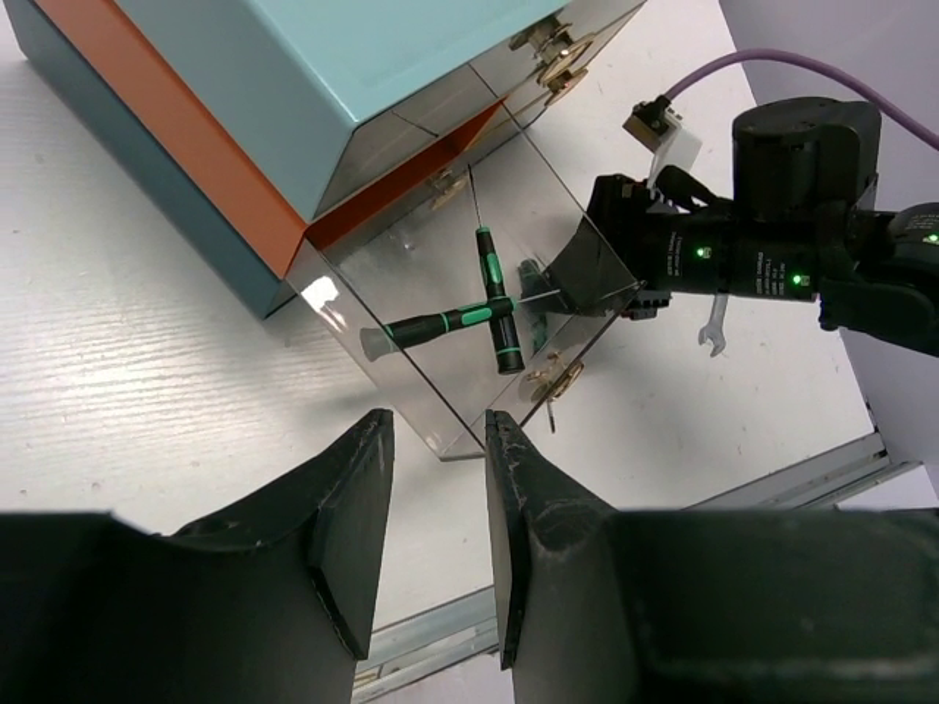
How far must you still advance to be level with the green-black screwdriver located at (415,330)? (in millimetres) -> ~138 mm.
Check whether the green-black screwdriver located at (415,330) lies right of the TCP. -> No.
